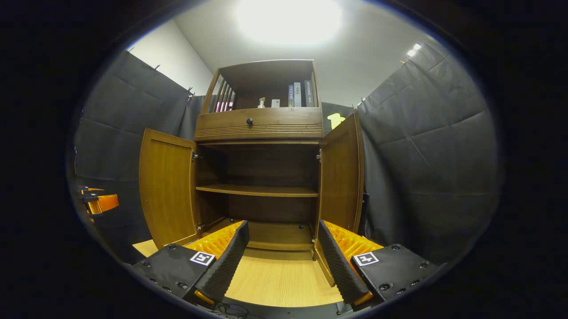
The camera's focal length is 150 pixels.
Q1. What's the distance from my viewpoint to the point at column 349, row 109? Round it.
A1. 145 cm

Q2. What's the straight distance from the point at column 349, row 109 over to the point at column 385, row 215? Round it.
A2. 134 cm

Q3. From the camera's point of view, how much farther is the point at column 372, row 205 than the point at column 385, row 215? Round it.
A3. 16 cm

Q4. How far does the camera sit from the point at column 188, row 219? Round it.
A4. 44 cm

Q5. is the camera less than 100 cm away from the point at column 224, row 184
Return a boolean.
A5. true

